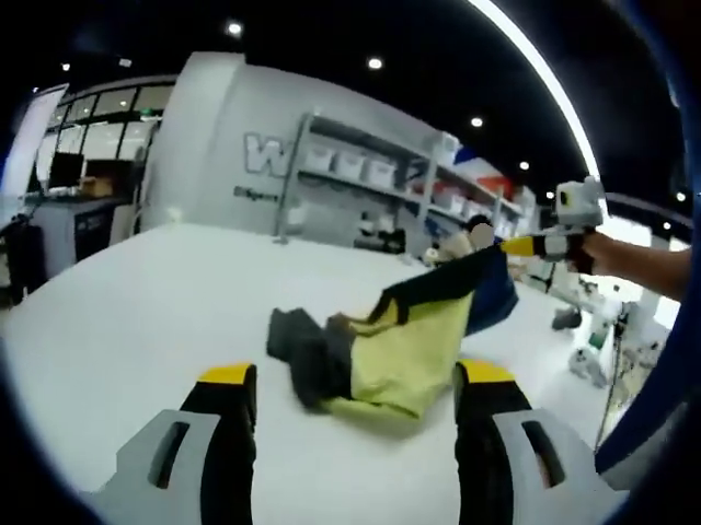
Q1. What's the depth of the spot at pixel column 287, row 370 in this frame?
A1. about 0.24 m

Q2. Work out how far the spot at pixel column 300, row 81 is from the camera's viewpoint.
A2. about 2.21 m

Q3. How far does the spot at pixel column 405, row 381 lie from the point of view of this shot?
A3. about 0.19 m

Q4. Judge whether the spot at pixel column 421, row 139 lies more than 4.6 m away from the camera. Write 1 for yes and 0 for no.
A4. 0

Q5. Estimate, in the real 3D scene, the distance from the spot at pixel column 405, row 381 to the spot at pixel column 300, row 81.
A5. about 3.20 m

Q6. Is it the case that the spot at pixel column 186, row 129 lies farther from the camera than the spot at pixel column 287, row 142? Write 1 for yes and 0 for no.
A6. 0

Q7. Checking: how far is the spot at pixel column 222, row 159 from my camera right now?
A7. about 2.15 m

